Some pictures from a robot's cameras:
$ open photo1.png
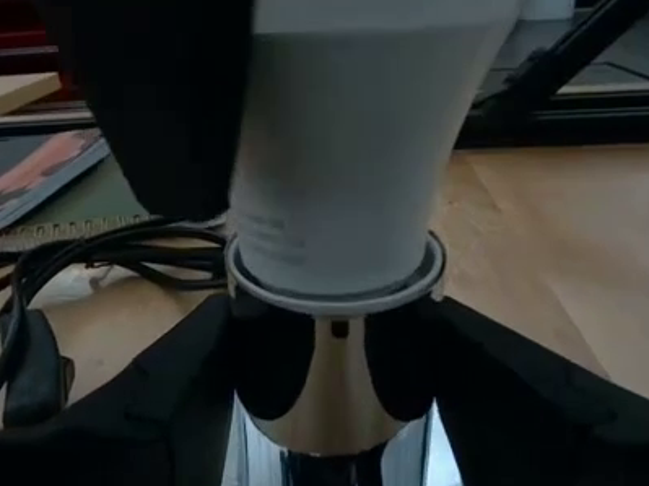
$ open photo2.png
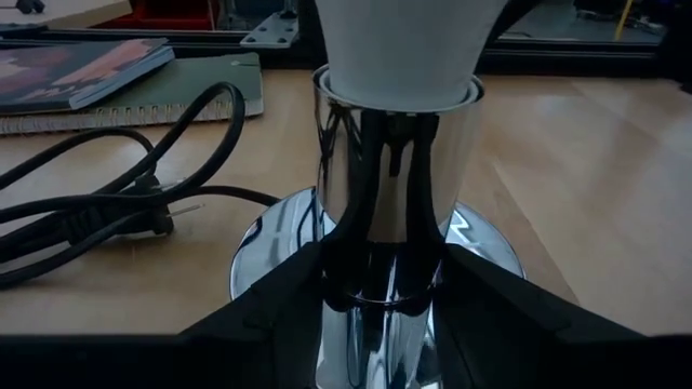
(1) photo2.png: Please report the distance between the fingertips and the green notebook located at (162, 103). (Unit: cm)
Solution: 27.1 centimeters
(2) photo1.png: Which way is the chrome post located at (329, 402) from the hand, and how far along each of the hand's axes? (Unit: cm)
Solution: left: 0.2 centimeters, down: 0.3 centimeters, back: 2.4 centimeters
